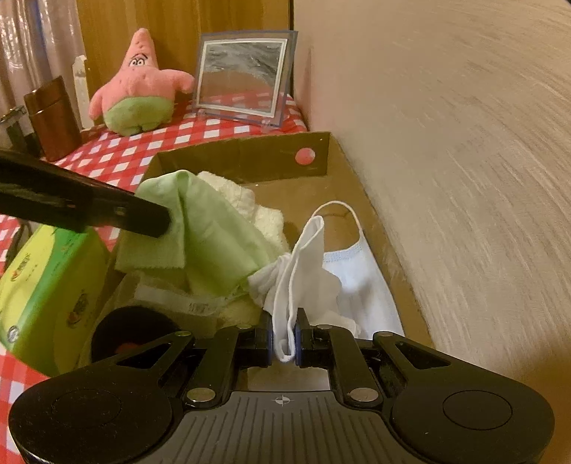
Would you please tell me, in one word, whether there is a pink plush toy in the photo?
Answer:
Yes
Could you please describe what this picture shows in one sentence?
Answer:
A black gripper reaches over an open brown box holding crumpled white and pale green material, on a table with a red and white checked cloth, with a pink starfish-shaped plush toy and an empty-looking frame behind it.
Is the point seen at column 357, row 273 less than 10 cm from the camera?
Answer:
no
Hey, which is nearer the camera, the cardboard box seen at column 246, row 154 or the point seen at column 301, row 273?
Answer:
point seen at column 301, row 273
